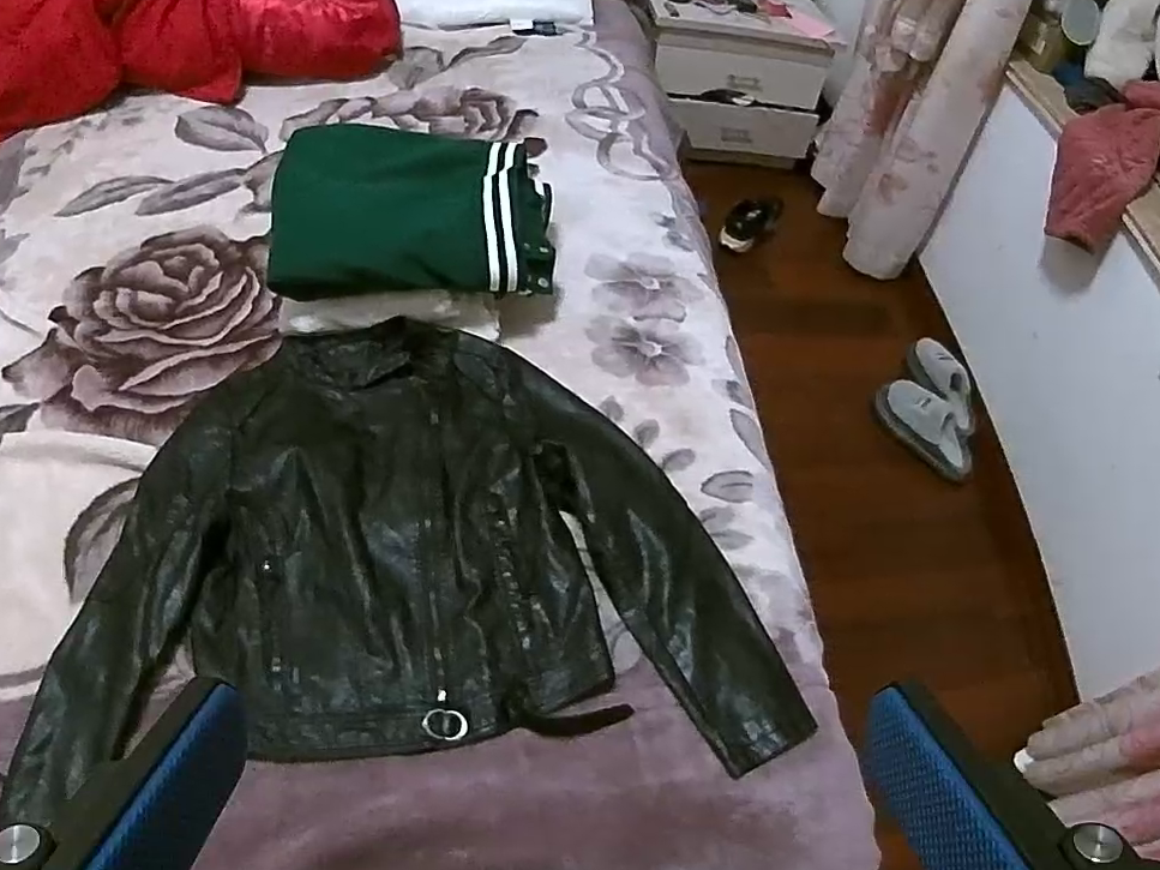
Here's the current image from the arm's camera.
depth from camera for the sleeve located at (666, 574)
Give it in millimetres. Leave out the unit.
726
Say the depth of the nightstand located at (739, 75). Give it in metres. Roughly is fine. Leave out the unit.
1.68
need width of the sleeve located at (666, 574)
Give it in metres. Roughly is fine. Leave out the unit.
0.12
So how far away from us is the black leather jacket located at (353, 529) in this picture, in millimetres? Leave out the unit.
736
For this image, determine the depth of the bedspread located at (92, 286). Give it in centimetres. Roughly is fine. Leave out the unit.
97
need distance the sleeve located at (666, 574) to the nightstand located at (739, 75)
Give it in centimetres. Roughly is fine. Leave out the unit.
151
